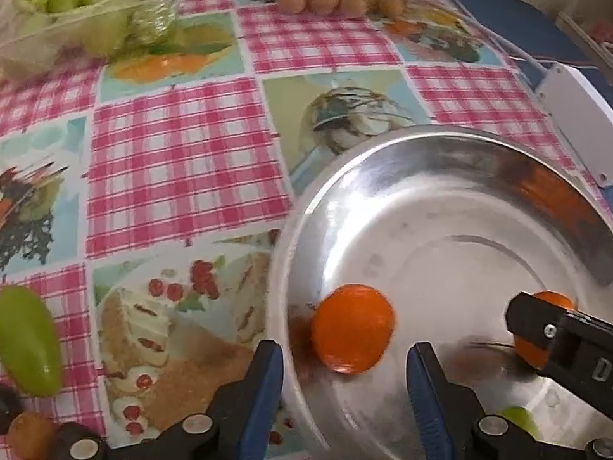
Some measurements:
To put a marker next to the green fruit near x=27, y=341 on the side nearest the loose tangerine near x=353, y=338, should it go on the left or right of the green fruit near x=27, y=341 in the photo? Answer: Right.
Is the green fruit near x=27, y=341's pixel x-coordinate less than half the image width? Answer: Yes.
